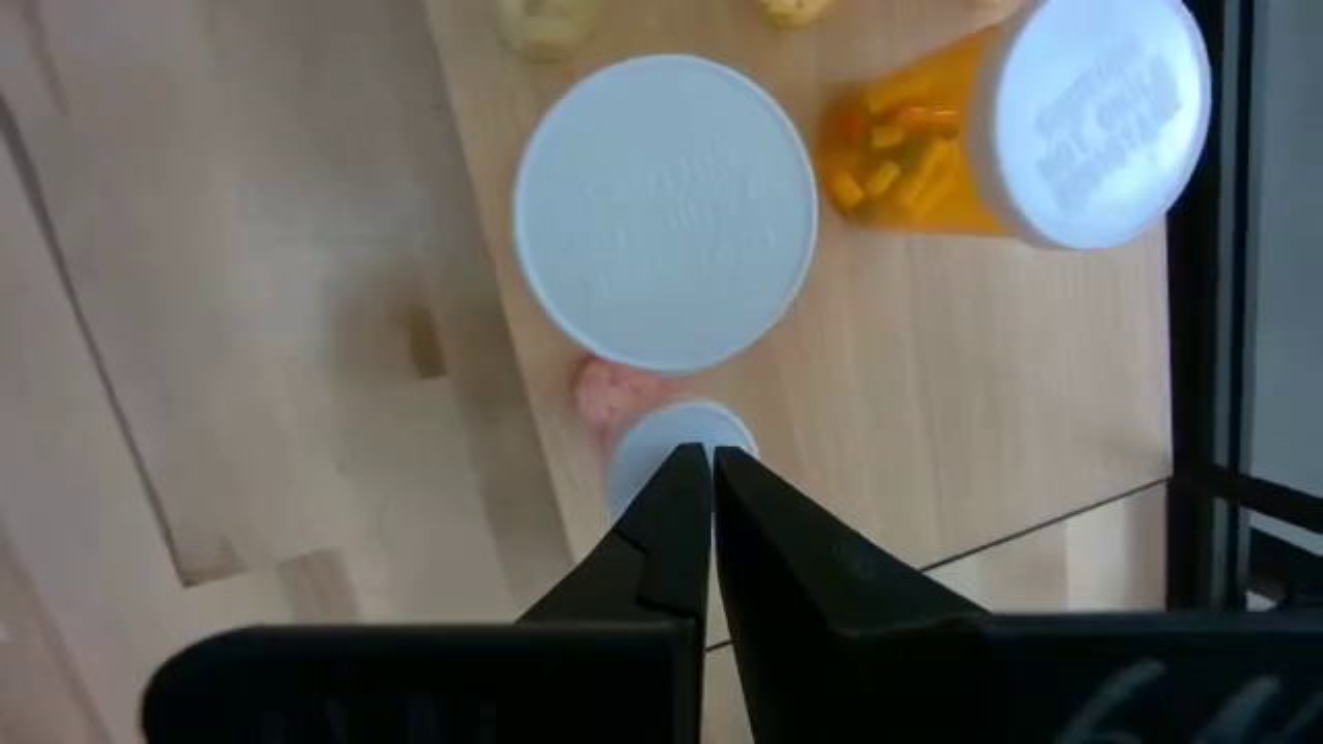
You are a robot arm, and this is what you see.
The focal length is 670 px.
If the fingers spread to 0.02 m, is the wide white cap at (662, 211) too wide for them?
Yes.
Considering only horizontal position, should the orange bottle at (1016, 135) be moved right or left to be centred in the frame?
Left.
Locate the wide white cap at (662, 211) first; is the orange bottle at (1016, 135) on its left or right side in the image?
Right.
